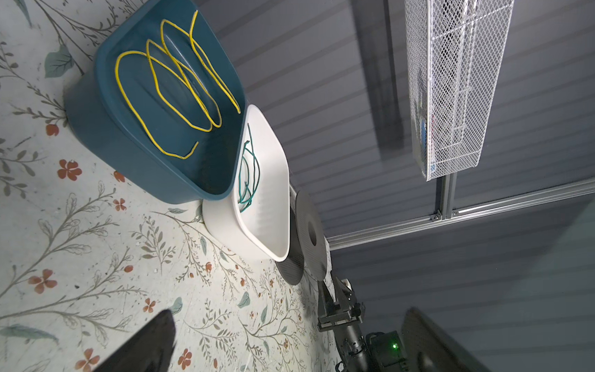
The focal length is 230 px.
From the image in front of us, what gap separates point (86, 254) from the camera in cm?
17.7

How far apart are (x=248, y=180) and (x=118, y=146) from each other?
263mm

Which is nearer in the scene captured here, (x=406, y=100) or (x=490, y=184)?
(x=406, y=100)

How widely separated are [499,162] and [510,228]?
247 mm

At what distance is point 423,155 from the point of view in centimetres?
54.5

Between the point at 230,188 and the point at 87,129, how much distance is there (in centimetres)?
13.3

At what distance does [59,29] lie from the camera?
200mm

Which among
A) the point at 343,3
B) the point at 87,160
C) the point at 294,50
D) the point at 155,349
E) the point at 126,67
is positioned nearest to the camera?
the point at 155,349

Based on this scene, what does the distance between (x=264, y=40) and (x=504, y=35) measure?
39.0 centimetres

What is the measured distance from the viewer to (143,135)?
0.834ft

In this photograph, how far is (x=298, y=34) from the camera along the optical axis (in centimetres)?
46.0

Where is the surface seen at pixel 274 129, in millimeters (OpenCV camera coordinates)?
(-62, -139, 617)

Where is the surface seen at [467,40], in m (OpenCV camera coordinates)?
(0.250, -0.200, 0.355)

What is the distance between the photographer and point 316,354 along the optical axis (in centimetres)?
54.6

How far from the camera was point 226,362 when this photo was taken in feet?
0.93

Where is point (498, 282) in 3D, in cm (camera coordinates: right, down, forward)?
(61.9, 27.9, 74.0)

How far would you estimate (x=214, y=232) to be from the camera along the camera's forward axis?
0.30 meters

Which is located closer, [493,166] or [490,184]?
[493,166]

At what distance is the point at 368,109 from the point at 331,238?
58.9cm

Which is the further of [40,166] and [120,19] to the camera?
[120,19]

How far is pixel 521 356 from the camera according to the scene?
2.074 ft

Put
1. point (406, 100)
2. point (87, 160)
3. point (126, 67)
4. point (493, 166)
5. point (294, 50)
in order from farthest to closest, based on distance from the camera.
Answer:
point (493, 166), point (406, 100), point (294, 50), point (126, 67), point (87, 160)

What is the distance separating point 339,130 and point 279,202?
0.913ft
